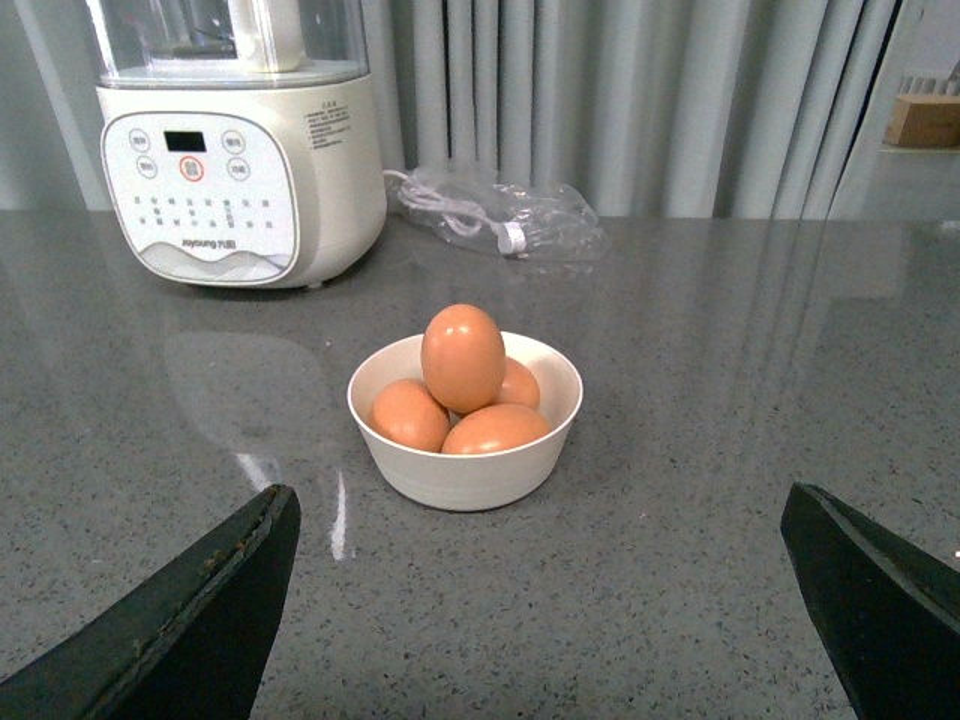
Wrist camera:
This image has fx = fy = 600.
### Image-space vertical direction of the white bowl at (465, 483) relative to the egg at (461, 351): up or down?
Down.

### Is the egg too wide for the robot's fingers, which open to 60 mm? Answer yes or no.
No.

